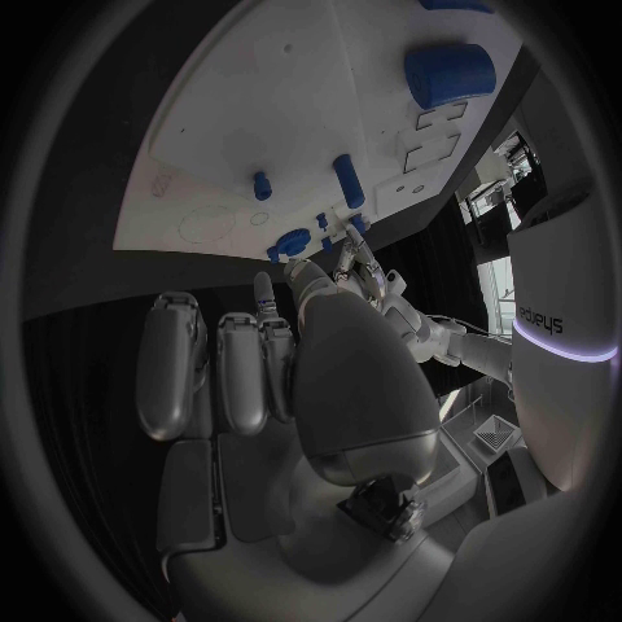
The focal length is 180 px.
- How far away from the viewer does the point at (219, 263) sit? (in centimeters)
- Depth: 27.0 cm.
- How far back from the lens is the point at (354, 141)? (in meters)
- Close to 0.112 m.
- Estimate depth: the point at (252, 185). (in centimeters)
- 12.3 cm or so.
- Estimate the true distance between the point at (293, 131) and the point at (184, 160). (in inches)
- Somewhere around 2.7 in.
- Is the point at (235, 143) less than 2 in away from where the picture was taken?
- no
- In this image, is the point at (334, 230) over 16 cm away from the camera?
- yes
